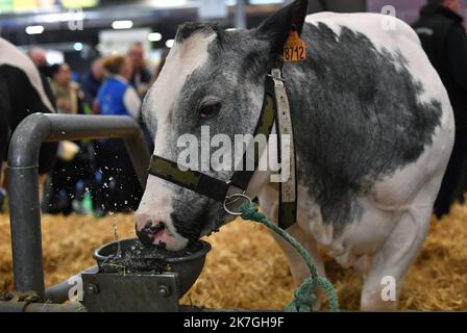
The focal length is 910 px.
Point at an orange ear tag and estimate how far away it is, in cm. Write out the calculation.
Location: (294, 49)
Endpoints: (294, 31), (294, 61)
Size in pixels = 61 - 31 = 30 px
Real size ~ 8.2 cm
Distance from the camera = focal length * real size / size in pixels = 910 * 8.2 / 30 = 248.7 cm
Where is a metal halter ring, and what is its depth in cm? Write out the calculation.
Location: (234, 201)
Endpoints: (224, 209), (247, 196)
Size in pixels = sqrt((247 - 224)**2 + (209 - 196)**2) = 26 px
Real size ~ 7.0 cm
Distance from the camera = focal length * real size / size in pixels = 910 * 7.0 / 26 = 245.0 cm
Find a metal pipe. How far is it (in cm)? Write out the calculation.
Location: (29, 178)
Endpoints: (15, 286), (92, 116)
Size in pixels = sqrt((92 - 15)**2 + (286 - 116)**2) = 187 px
Real size ~ 47.3 cm
Distance from the camera = focal length * real size / size in pixels = 910 * 47.3 / 187 = 230.2 cm
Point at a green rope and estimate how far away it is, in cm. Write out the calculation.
Location: (310, 283)
Endpoints: (252, 204), (330, 310)
Size in pixels = sqrt((330 - 252)**2 + (310 - 204)**2) = 132 px
Real size ~ 32.0 cm
Distance from the camera = focal length * real size / size in pixels = 910 * 32.0 / 132 = 220.6 cm
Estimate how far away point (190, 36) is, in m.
2.439
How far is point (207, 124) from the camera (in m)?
2.365
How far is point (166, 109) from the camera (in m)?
2.368
